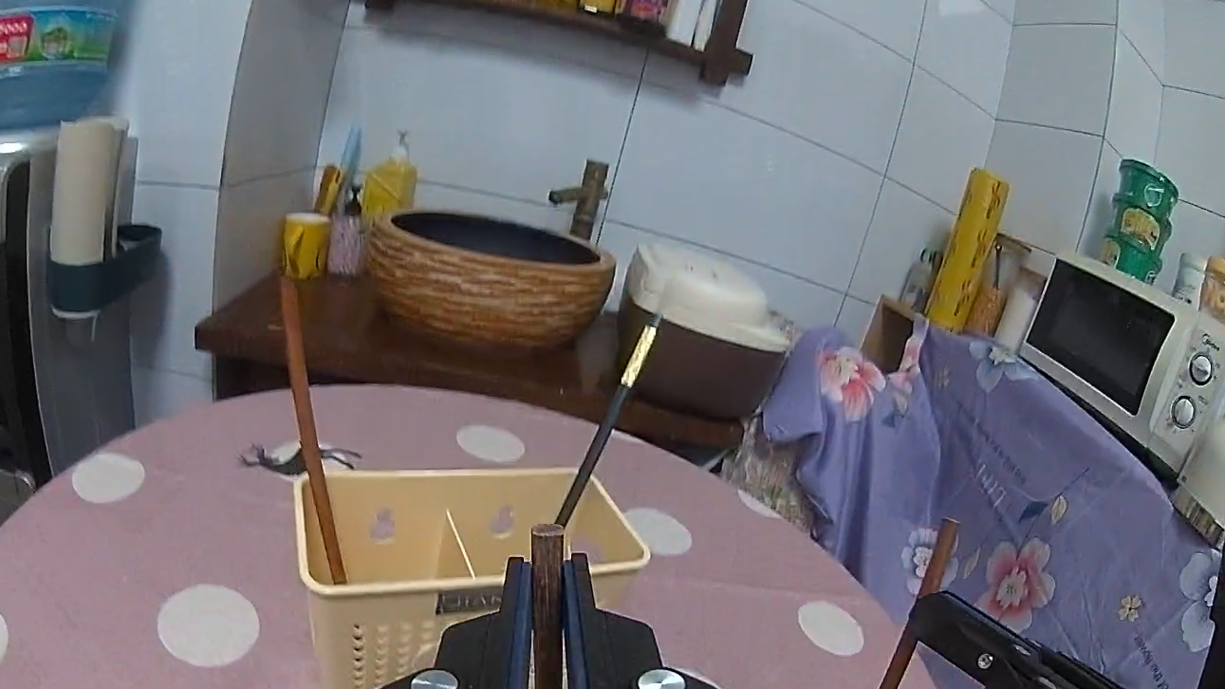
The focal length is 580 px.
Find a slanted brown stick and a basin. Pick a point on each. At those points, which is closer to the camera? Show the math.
Slanted brown stick: at (934, 565), depth ≈ 17.6 cm
Basin: at (464, 277), depth ≈ 72.0 cm
Comparison: 17.6 < 72.0
Answer: slanted brown stick
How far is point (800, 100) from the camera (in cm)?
98.9
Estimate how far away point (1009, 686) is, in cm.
11.7
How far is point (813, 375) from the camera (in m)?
0.799
